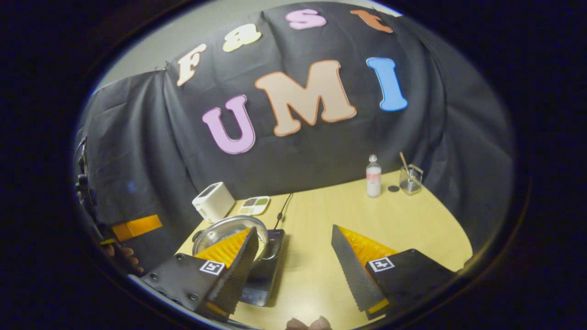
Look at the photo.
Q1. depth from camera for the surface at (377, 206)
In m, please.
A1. 0.476 m.

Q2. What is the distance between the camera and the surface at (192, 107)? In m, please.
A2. 0.551 m.

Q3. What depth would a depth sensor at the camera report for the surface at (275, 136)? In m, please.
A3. 0.613 m.

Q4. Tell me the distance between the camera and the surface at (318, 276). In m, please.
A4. 0.281 m.

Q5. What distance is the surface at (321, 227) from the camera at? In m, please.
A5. 0.471 m.

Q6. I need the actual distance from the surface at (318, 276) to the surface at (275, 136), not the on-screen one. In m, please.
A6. 0.595 m.

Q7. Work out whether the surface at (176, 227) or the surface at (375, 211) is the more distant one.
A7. The surface at (176, 227).

